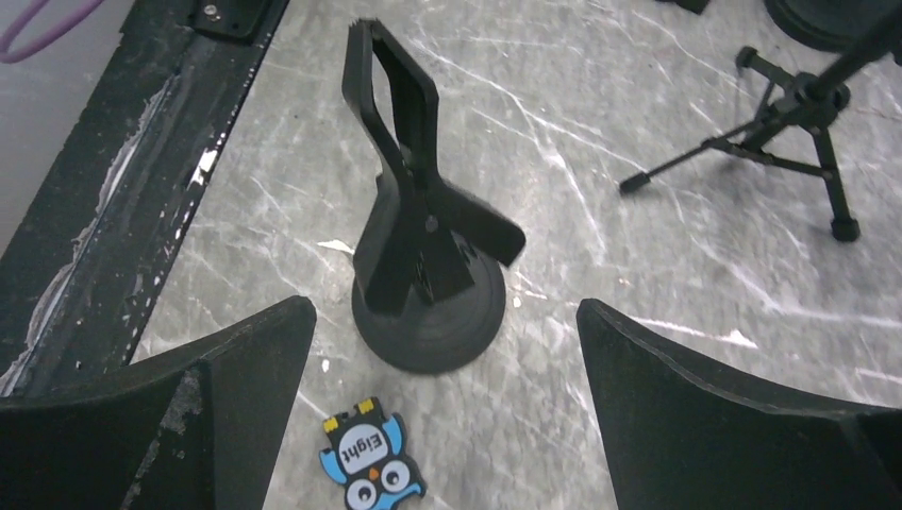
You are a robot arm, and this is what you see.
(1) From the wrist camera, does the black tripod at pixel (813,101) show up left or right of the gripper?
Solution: Right
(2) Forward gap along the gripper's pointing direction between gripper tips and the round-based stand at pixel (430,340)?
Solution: 7.5 cm
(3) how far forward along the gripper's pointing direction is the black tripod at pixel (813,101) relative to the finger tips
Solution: 17.8 cm
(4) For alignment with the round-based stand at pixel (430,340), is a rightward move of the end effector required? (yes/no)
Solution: No
